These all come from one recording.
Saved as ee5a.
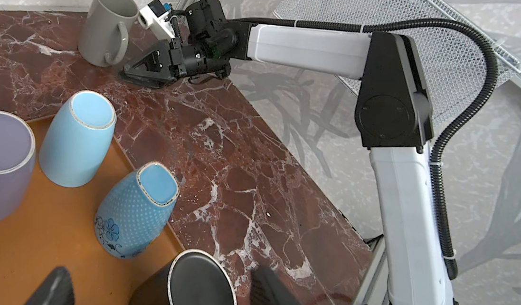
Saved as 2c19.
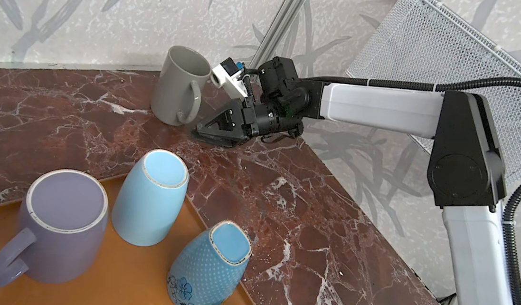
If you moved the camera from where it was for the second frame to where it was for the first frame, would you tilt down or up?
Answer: down
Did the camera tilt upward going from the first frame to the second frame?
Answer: yes
